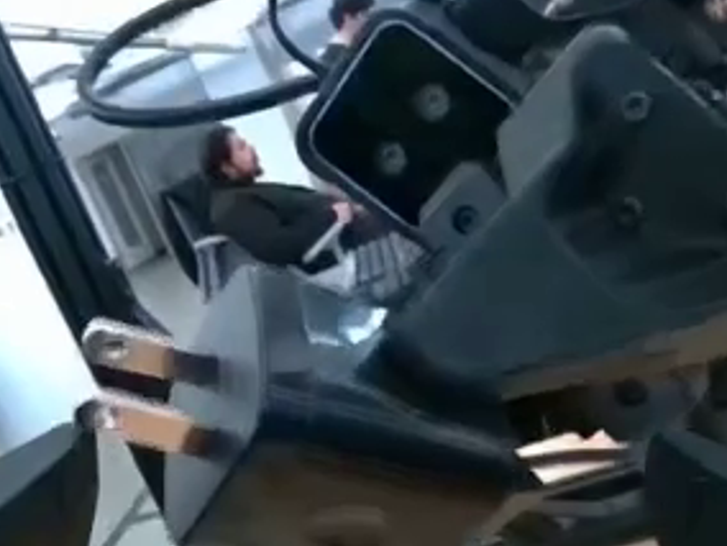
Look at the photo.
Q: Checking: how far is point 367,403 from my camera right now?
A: 11.4 cm
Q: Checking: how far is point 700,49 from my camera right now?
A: 17.0 cm
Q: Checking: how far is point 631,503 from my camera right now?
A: 55.3 cm
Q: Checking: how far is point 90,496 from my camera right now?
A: 10.0 cm
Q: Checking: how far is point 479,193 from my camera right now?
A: 20.2 cm
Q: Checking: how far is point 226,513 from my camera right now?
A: 11.8 cm
